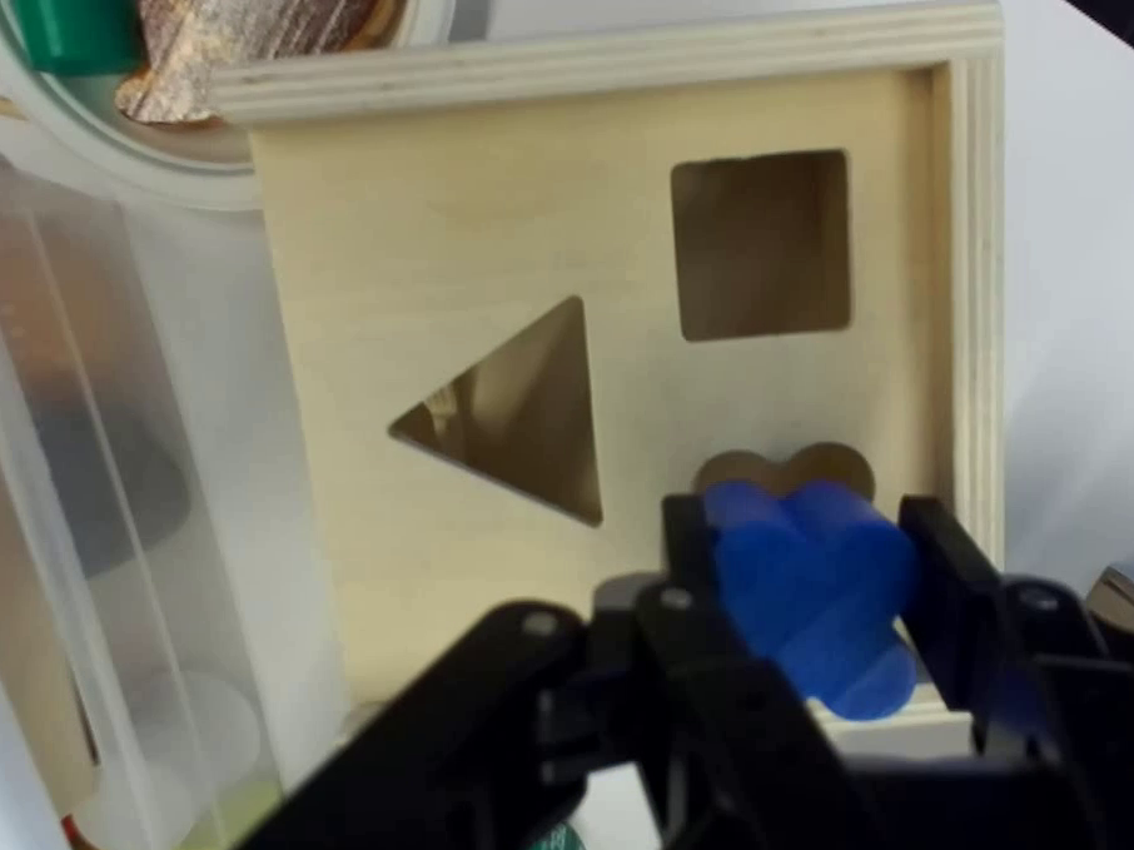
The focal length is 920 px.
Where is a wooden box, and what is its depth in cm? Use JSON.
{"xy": [633, 239], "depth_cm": 17.6}
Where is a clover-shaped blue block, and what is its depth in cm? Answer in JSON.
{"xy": [817, 573], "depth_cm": 15.8}
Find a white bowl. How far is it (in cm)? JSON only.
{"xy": [183, 167], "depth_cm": 28.5}
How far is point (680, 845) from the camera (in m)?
0.09
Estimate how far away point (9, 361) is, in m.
0.20
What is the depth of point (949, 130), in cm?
16.7
